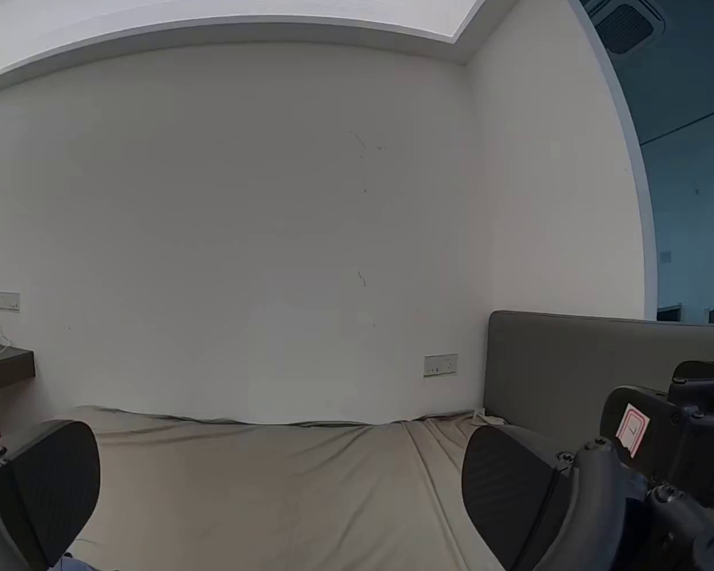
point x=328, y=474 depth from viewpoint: 0.96 meters
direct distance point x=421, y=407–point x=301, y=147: 1.32 meters
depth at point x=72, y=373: 1.08 meters
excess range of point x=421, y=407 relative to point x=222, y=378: 0.22 meters
